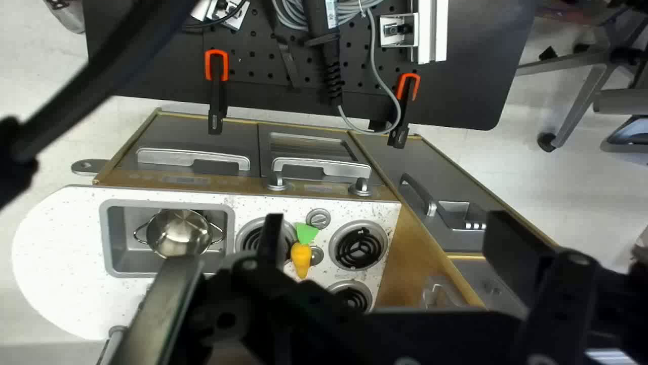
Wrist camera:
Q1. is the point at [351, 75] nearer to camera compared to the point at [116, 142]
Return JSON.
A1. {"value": true}

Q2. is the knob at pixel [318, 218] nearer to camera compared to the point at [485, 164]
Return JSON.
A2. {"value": true}

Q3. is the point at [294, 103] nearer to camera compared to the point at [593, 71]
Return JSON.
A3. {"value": true}

